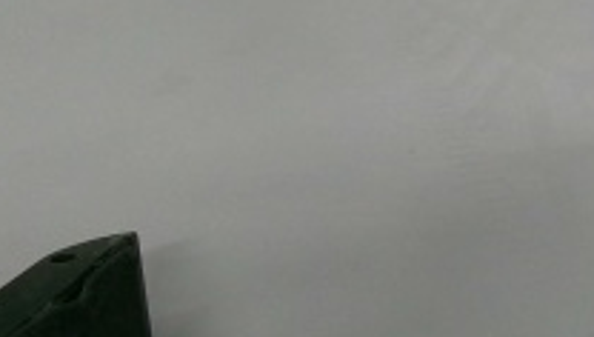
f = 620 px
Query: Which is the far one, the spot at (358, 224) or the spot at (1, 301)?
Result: The spot at (358, 224).
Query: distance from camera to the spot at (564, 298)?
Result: 10 centimeters.
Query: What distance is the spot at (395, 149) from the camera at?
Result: 12 centimeters.
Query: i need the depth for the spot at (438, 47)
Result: 13 centimeters.
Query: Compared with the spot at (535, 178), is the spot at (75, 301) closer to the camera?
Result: Yes.
